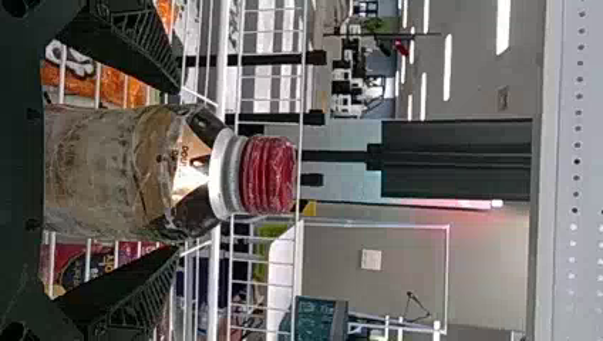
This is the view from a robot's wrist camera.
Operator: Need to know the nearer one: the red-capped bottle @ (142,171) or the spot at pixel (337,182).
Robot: The red-capped bottle @ (142,171)
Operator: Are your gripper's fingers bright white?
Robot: No, the gripper's fingers are dark.
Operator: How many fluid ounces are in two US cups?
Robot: 16 fluid ounces
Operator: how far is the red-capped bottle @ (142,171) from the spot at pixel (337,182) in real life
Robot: 1945 mm
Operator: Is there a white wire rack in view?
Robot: Yes, a white wire rack is visible behind the bottle.
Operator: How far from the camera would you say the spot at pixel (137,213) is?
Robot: 123 mm
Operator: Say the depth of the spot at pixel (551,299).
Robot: 300 mm
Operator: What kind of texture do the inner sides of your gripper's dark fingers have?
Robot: Ridged, with fine lines
